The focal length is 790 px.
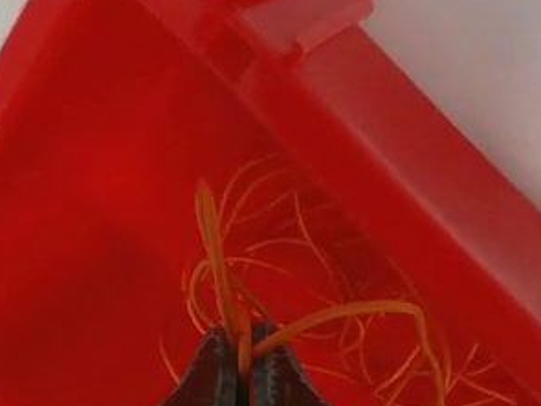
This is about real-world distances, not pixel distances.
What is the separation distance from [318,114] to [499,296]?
0.042 meters

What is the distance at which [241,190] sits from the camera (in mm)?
226

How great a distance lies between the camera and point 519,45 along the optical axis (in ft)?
0.628

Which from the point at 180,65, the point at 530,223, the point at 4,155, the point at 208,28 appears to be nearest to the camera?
the point at 208,28

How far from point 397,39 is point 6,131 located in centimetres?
9.8

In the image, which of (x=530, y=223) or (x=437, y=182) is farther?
(x=530, y=223)

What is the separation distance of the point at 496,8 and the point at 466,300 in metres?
0.088

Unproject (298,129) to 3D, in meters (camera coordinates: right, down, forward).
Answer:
(0.004, -0.012, 0.132)

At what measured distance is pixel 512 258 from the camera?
0.549 feet

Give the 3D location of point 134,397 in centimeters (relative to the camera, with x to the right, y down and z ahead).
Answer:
(-3.6, 5.2, 20.9)

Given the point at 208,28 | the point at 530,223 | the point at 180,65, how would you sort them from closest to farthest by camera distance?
the point at 208,28 < the point at 530,223 < the point at 180,65

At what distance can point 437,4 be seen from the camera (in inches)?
7.68

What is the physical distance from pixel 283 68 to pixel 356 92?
47mm

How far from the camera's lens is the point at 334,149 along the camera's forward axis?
131 mm

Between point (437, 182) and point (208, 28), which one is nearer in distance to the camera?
point (208, 28)

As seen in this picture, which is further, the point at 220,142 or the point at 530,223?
the point at 220,142

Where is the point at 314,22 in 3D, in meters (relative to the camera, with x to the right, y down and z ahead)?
(0.008, -0.033, 0.150)

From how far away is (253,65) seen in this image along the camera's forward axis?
130 mm

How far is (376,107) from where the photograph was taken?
0.574 ft

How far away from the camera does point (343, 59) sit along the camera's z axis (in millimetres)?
179

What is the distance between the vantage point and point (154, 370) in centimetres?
21.8

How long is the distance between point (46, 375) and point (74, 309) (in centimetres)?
2.3

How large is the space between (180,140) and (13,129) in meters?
0.074
